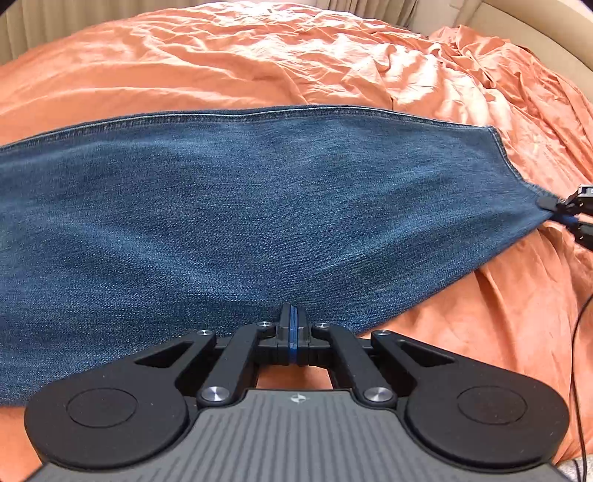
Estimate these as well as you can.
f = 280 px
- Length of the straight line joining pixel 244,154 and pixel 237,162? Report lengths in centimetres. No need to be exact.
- 1 centimetre
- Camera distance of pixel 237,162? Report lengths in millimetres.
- 188 millimetres
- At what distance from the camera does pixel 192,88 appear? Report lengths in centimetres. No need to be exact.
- 25 centimetres
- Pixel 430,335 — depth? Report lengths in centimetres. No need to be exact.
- 14 centimetres
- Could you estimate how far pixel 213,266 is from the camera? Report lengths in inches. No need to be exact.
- 6 inches
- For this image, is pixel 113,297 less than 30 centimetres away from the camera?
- Yep
